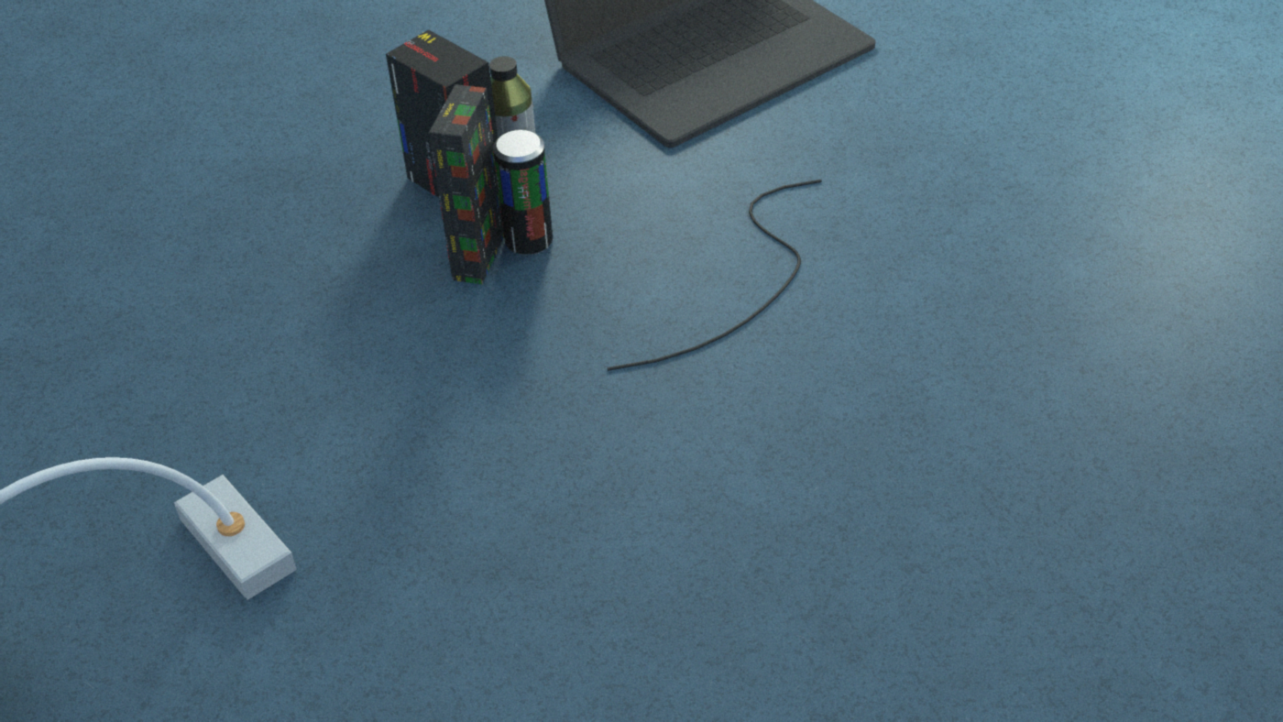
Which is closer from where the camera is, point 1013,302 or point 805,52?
point 1013,302

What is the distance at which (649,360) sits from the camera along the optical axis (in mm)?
1583

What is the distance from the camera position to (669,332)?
5.306ft

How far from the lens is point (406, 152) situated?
5.838ft

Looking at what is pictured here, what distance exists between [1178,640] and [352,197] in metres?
1.002

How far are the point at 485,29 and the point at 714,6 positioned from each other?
296 millimetres

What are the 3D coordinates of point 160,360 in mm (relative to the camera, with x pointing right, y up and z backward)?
(-492, 0, -1613)

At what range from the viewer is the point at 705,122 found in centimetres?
185.0

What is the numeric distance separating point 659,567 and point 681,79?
734 mm

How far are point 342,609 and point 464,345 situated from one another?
338 millimetres

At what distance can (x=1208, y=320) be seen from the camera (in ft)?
5.259

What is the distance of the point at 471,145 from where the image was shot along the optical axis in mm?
1575

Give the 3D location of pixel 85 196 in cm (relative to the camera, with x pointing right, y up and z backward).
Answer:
(-63.8, 18.9, -180.9)

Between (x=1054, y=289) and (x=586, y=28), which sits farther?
(x=586, y=28)

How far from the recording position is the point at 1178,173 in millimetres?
1772

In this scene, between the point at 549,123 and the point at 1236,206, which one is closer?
the point at 1236,206

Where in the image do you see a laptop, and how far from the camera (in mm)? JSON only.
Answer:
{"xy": [697, 56], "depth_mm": 1945}

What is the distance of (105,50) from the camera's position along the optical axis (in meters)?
2.022
